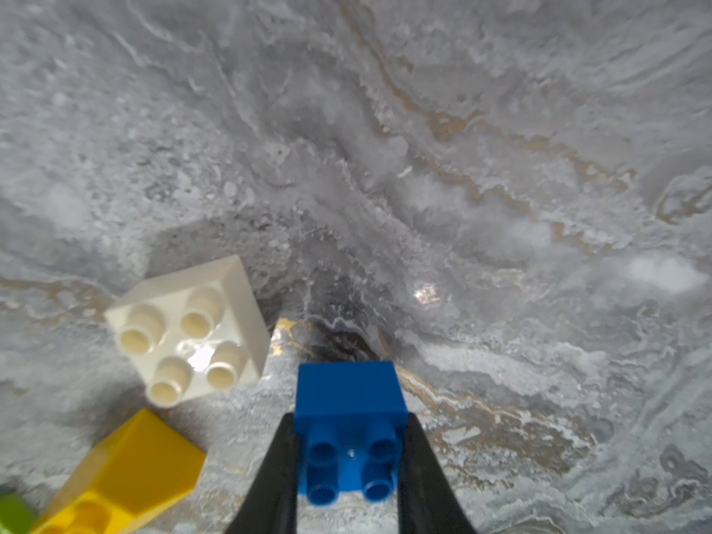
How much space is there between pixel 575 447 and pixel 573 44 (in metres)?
0.15

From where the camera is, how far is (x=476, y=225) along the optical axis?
9.8 centimetres

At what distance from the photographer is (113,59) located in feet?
0.24

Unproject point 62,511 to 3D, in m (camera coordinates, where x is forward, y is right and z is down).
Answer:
(0.088, -0.086, 0.067)

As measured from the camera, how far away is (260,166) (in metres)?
0.09

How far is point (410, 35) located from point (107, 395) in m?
0.15

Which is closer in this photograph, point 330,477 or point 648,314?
point 330,477

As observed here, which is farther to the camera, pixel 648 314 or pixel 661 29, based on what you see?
pixel 648 314

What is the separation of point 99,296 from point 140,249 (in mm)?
21

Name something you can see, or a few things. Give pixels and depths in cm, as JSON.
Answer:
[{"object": "white brick", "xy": [199, 361], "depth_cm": 8.4}, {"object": "yellow brick", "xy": [122, 467], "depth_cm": 9.5}, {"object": "blue brick", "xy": [349, 402], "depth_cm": 8.5}]

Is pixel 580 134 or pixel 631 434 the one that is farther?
pixel 631 434

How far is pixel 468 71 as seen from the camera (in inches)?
3.22

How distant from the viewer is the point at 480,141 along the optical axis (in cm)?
8.9

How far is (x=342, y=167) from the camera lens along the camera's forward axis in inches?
3.45

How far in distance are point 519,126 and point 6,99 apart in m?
0.14

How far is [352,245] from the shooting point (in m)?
0.10

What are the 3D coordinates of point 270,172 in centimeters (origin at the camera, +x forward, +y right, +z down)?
(8.6, -2.5, -2.6)

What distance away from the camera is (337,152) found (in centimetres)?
8.6
